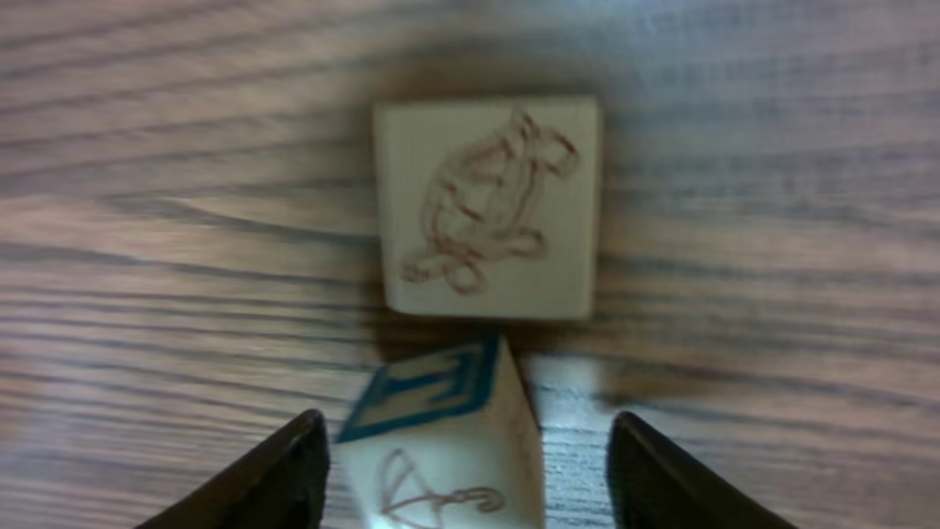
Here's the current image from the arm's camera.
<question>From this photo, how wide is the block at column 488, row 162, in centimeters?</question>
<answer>Around 3.0 centimeters.</answer>
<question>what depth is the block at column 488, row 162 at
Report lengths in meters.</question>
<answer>Around 0.063 meters.</answer>
